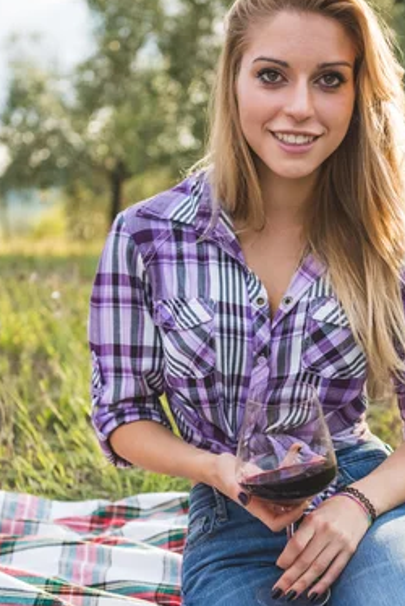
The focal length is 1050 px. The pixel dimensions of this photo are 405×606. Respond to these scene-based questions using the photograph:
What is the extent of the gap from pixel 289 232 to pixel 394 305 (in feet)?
1.25

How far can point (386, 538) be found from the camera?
2536 millimetres

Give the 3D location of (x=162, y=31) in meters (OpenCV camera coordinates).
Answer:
(-0.48, -3.32, 13.11)

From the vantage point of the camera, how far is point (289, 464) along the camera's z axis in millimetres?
2258

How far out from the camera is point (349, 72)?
2775mm

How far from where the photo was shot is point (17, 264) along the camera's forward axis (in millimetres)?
10752

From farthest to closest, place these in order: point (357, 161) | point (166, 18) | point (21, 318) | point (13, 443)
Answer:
point (166, 18) → point (21, 318) → point (13, 443) → point (357, 161)

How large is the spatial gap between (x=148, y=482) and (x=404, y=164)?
194cm

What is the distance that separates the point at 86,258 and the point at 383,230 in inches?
349

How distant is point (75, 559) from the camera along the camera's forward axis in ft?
11.2

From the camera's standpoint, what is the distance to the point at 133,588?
3239 millimetres

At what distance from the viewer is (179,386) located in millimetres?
2802

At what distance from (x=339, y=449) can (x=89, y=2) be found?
45.2ft

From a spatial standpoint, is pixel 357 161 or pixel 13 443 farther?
pixel 13 443

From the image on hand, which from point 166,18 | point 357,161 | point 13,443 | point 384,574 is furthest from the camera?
point 166,18

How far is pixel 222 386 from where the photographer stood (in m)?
2.78

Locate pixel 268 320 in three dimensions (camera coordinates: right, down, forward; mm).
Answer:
(174, 45, 2792)

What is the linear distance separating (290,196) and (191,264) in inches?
14.3

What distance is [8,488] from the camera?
457 cm

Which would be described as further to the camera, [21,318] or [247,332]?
[21,318]

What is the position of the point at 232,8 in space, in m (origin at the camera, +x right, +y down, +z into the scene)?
(0.08, -0.78, 2.84)

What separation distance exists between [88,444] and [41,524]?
1.01 m

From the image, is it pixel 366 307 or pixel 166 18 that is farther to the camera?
pixel 166 18
